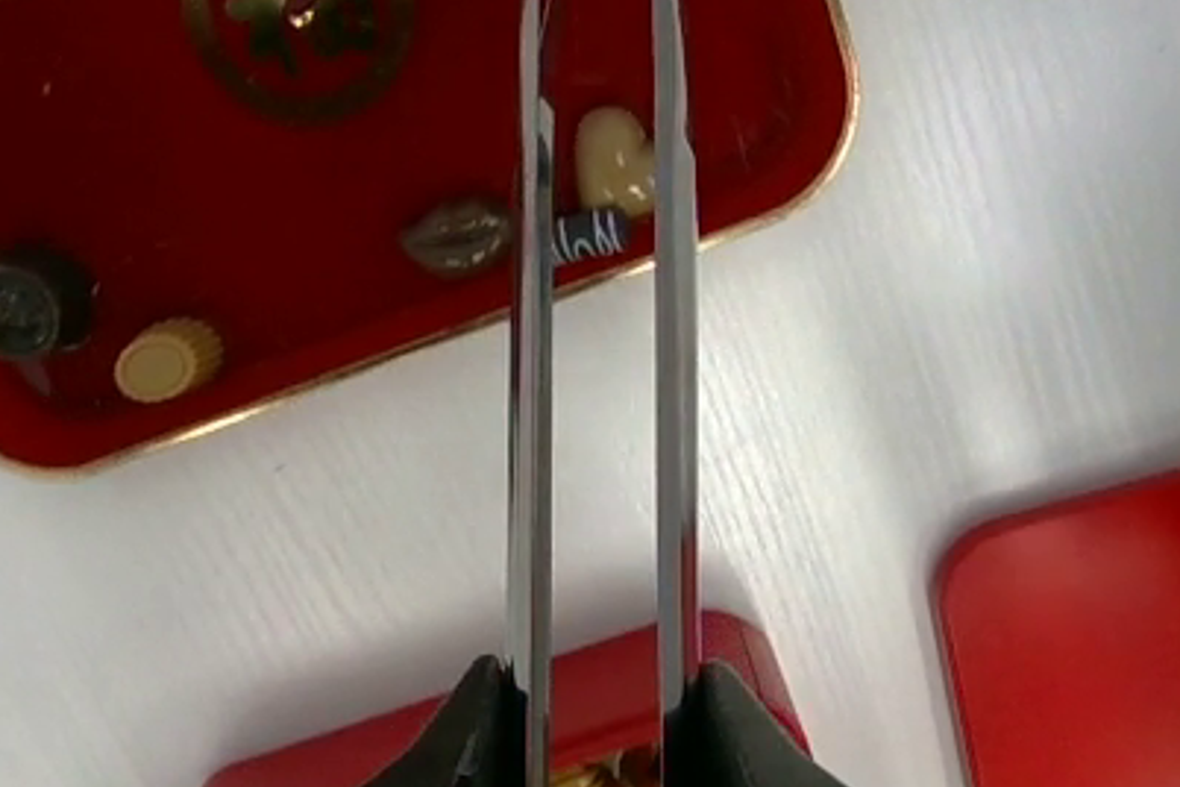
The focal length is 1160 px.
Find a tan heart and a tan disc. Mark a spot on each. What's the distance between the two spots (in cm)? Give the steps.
Tan heart: pixel (614, 162), depth ≈ 27.7 cm
Tan disc: pixel (171, 359), depth ≈ 28.4 cm
Gap across the image ≈ 11.9 cm
Depth gap = 28.4 − 27.7 = 0.7 cm
Total distance = √(gap across the image² + depth gap²) = √(11.9² + 0.7²) = 11.9 cm
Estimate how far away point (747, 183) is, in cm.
28.6
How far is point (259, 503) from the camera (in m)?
0.317
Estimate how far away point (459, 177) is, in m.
0.288
